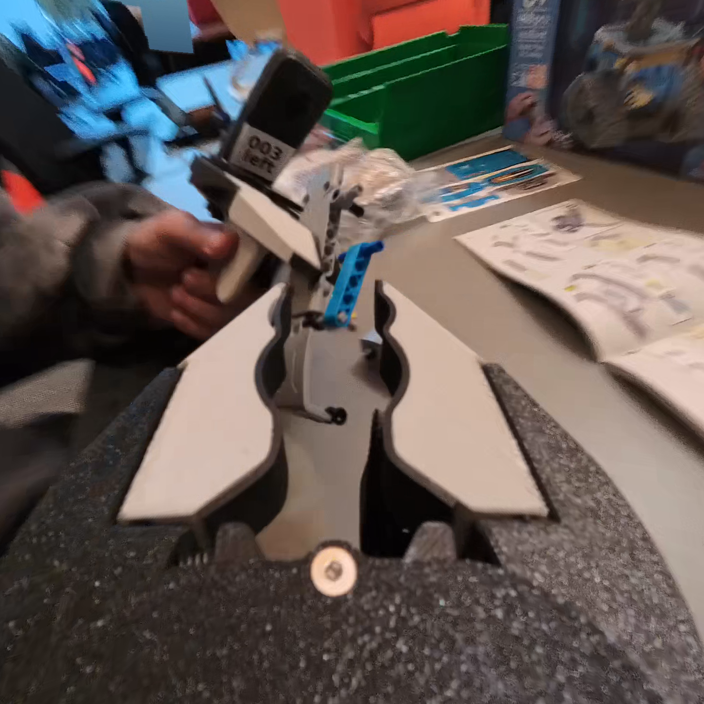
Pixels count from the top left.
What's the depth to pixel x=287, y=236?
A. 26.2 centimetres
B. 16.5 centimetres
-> B
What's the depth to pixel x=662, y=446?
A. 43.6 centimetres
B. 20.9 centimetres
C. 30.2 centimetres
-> B
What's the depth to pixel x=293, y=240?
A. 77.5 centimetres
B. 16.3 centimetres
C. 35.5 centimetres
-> B
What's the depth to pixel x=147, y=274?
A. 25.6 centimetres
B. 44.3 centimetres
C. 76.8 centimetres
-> A
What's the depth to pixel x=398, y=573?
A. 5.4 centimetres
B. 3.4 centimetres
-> A
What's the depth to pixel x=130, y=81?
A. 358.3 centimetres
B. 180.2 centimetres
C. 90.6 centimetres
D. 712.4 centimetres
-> A
